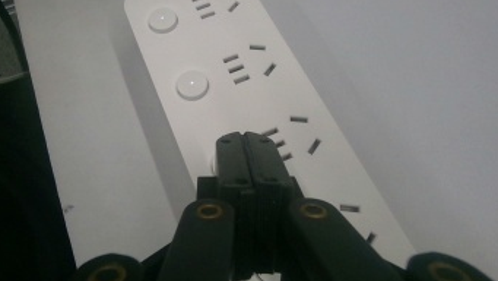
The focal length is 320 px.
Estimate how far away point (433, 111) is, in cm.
17.1
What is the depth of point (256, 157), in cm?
8.8
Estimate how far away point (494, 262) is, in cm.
14.2
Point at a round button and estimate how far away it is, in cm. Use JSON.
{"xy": [162, 18], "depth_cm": 16.3}
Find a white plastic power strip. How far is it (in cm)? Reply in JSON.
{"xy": [232, 85], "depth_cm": 14.8}
